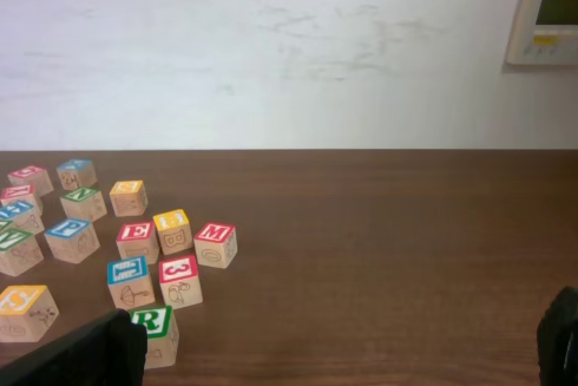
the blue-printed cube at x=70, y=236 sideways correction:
24.2 centimeters left.
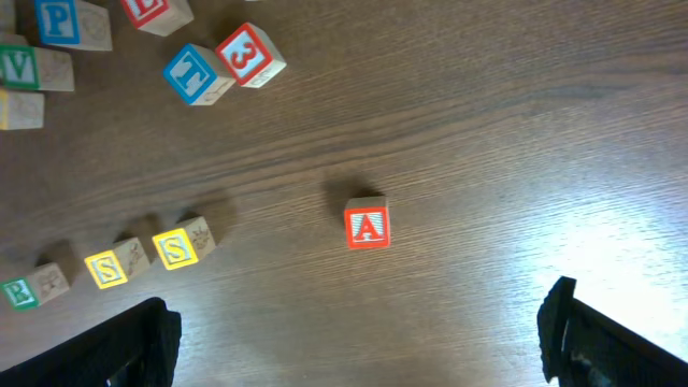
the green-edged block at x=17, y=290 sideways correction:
29.2 centimeters left.
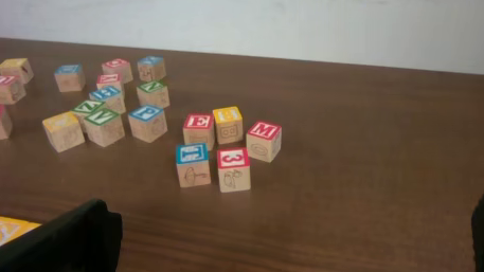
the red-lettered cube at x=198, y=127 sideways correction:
9.2 centimeters left.
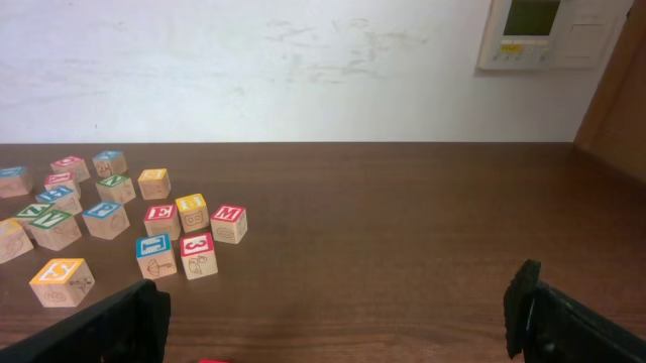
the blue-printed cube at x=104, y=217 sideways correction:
24.2 centimeters left.
